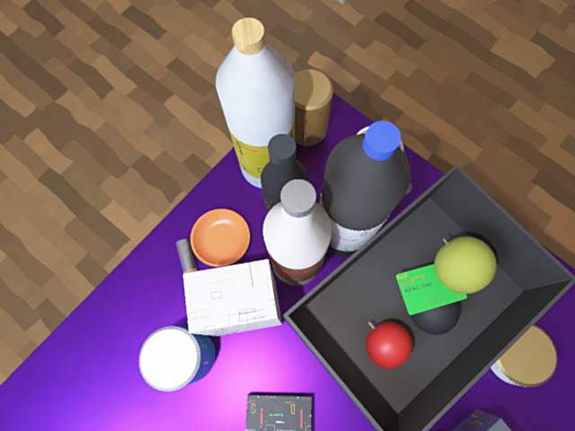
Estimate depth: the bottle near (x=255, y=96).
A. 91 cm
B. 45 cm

B.

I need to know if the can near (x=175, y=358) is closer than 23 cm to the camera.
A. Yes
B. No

B.

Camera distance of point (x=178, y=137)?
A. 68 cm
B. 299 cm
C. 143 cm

C.

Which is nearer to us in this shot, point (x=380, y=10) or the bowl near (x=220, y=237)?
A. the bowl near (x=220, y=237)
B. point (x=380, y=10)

A.

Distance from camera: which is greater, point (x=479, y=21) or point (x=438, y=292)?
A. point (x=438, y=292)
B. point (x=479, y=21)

B.

